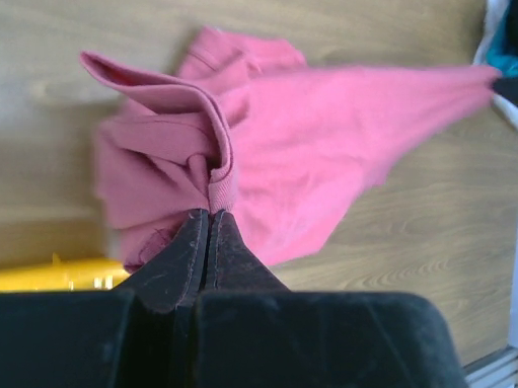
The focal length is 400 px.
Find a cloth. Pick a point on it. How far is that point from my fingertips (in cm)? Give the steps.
Where the fingertips would meet: at (213, 217), depth ≈ 14.9 cm
Cloth: at (268, 138), depth ≈ 36.5 cm
Forward = object depth - fingertip depth = 36.5 - 14.9 = 21.6 cm
Right of the fingertips ≈ 4.2 cm
Down from the fingertips ≈ -4.9 cm
Distance = √(forward² + right² + down²) = √(21.6² + 4.2² + (-4.9)²) = 22.5 cm
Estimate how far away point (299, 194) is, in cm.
38.5
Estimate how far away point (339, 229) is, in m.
0.490
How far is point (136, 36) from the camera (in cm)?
33.9
